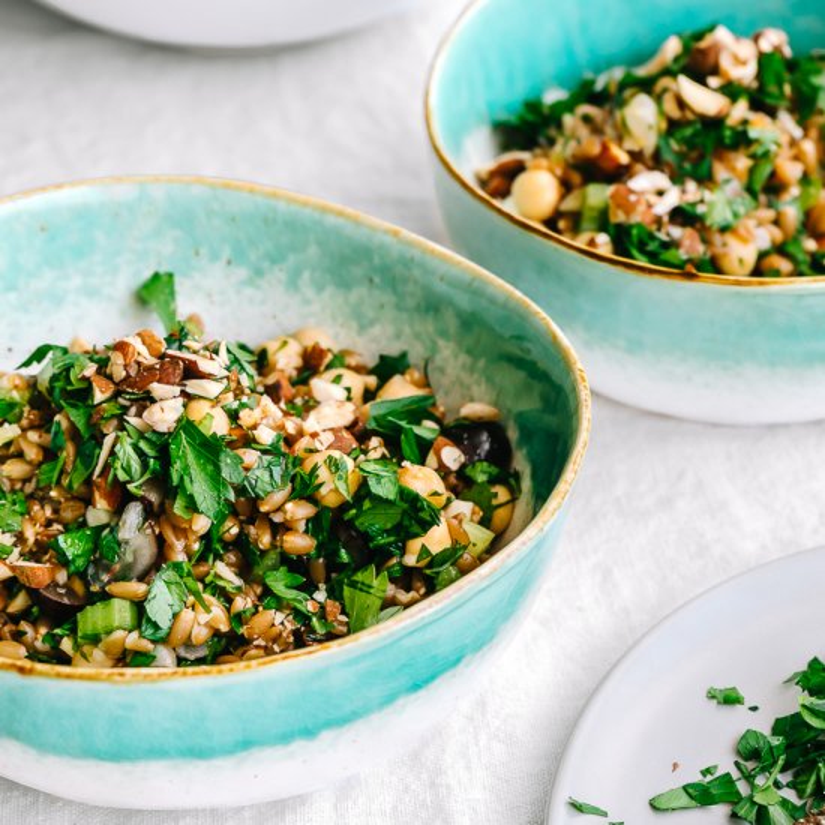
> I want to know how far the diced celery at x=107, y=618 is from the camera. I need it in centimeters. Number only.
40.3
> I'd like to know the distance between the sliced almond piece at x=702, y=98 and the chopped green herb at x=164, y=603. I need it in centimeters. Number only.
22.9
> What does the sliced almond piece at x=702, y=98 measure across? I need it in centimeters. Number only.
0.8
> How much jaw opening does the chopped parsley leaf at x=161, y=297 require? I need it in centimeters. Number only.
0.9
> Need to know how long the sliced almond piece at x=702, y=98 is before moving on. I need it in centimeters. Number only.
1.6
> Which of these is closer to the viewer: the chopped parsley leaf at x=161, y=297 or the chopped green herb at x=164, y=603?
chopped green herb
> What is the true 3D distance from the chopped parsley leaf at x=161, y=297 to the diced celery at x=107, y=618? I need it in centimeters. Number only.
11.3
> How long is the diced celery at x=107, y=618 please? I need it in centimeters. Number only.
1.3
